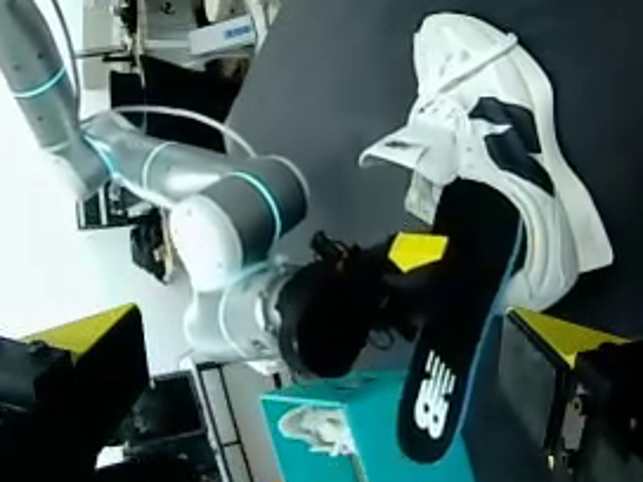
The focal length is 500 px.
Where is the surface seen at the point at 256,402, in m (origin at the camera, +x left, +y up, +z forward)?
(0.439, -1.137, 3.327)

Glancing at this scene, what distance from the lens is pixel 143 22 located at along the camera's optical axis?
3.06m

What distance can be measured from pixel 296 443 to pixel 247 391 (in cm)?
259.3

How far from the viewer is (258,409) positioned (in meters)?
3.32

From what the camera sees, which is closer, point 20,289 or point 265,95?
point 265,95

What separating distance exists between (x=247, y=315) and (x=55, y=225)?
123.31 inches

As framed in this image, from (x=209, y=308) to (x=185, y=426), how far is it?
2452 mm

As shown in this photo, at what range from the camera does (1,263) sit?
114.52 inches

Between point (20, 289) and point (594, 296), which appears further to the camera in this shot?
point (20, 289)

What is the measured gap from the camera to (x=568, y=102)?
36.9cm

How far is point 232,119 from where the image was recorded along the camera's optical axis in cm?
120.3

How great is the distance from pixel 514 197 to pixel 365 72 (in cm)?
35.8

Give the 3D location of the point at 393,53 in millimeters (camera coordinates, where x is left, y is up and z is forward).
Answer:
(-89, 225, 570)

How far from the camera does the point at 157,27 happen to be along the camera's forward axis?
10.238 ft

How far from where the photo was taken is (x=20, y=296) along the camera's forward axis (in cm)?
291.6

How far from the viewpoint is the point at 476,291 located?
32.6 cm

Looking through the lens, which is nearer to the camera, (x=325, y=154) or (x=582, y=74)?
(x=582, y=74)

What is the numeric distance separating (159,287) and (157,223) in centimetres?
60.1

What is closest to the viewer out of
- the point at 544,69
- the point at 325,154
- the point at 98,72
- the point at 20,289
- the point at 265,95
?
the point at 544,69

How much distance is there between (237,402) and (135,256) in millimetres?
1200

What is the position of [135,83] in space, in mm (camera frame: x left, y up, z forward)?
(816, 656, 1992)

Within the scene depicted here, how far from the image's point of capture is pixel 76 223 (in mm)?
3124

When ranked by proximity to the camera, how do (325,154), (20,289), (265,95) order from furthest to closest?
(20,289) → (265,95) → (325,154)
